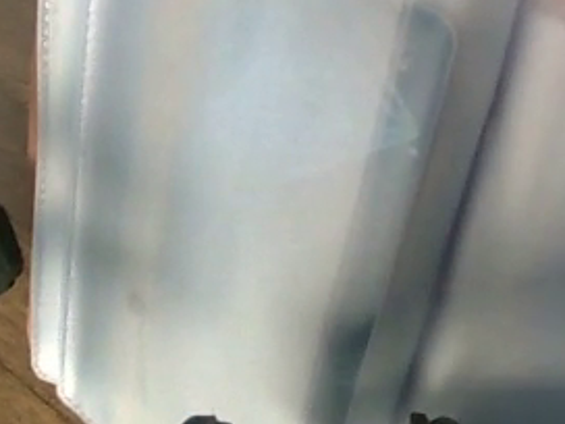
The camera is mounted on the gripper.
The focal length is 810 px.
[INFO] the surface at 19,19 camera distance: 0.153 m
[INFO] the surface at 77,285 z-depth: 0.138 m
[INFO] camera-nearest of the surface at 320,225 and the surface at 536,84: the surface at 536,84
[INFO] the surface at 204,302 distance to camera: 0.114 m
